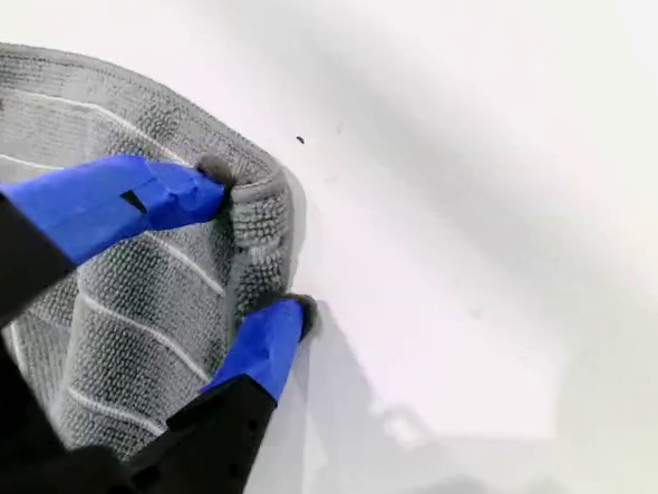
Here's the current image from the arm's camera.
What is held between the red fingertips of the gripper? The coverings on the gripper's fingers are blue rather than red, and they are holding a piece of grey fabric.
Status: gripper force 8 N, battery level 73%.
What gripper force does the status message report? The status message reports a gripper force of 8 N.
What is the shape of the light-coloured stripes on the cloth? The stripes are thin, gently curving lines.
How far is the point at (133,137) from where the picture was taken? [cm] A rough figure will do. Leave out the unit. 16
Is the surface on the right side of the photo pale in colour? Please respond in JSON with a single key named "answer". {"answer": "yes"}
